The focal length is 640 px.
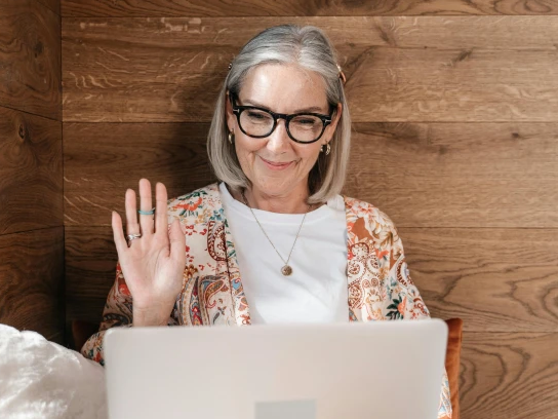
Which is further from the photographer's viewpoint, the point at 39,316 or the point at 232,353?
the point at 39,316

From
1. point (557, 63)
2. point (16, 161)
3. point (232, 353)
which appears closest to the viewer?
point (232, 353)

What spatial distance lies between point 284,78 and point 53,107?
610 millimetres

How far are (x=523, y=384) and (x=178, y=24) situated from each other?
4.23 feet

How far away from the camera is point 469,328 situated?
166 centimetres

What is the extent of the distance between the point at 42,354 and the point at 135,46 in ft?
2.84

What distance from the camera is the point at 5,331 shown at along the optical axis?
3.56 ft

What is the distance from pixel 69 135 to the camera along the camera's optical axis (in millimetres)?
1665

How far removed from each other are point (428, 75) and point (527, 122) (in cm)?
29

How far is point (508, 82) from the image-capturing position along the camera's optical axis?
1.65 metres

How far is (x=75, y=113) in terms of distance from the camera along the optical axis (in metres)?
1.66

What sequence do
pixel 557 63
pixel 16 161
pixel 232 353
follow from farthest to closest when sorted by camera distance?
pixel 557 63, pixel 16 161, pixel 232 353

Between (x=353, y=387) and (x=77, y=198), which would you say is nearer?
(x=353, y=387)

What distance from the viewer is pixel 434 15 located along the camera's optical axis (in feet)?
5.38

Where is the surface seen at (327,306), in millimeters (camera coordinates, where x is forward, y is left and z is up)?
(1440, -110, -219)

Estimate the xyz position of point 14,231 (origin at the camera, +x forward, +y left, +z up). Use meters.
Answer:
(1.34, 0.55, -0.05)

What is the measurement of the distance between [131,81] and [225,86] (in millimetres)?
295

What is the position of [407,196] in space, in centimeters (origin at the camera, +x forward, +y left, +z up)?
(167, -34, 3)

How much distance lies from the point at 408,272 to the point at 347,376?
34.0 inches

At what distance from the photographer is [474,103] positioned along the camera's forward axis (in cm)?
165

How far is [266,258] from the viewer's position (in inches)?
58.4

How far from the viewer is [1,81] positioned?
49.7 inches

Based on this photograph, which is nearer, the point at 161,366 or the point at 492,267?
the point at 161,366
